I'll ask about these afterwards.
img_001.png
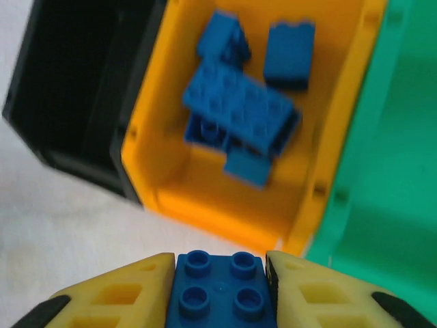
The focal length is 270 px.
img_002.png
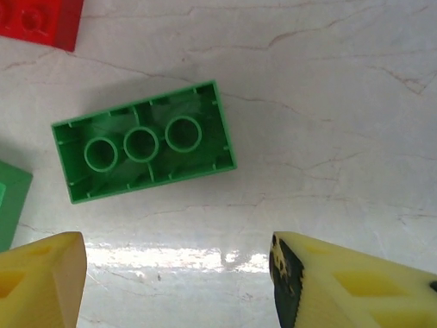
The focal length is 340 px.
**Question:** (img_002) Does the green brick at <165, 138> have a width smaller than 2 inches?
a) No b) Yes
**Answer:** b

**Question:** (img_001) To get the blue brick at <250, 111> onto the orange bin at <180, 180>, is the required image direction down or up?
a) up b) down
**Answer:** b

